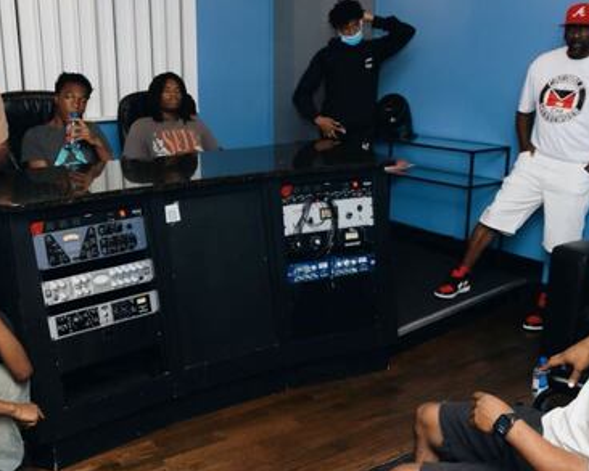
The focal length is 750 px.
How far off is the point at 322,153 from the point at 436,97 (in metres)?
2.01

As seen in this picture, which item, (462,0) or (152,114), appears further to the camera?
(462,0)

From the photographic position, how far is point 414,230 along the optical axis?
5782mm

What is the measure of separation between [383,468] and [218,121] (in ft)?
10.9

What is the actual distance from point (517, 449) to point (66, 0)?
4066mm

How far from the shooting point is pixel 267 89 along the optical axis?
5.77 metres

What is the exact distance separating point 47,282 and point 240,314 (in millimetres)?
902

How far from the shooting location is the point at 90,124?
4149 mm

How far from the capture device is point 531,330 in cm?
440

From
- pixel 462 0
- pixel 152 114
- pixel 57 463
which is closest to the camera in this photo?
pixel 57 463

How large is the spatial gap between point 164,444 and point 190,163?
1267 mm

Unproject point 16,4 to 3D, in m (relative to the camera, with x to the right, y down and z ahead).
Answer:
(-1.69, -1.41, 4.52)

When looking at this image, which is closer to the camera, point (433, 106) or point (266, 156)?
point (266, 156)

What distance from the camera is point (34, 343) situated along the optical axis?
2.65 meters

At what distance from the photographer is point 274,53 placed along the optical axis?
5684 mm

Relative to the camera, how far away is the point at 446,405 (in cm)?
227

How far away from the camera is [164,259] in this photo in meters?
2.99

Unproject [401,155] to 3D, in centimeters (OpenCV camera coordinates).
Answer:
(80, -60, 575)

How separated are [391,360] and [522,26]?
233 centimetres

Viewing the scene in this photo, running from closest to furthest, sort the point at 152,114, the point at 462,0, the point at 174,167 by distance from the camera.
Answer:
the point at 174,167 → the point at 152,114 → the point at 462,0

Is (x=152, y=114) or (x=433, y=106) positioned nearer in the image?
(x=152, y=114)

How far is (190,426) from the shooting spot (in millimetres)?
3179

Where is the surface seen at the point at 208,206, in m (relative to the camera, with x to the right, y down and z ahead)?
(-0.36, -0.12, 3.09)
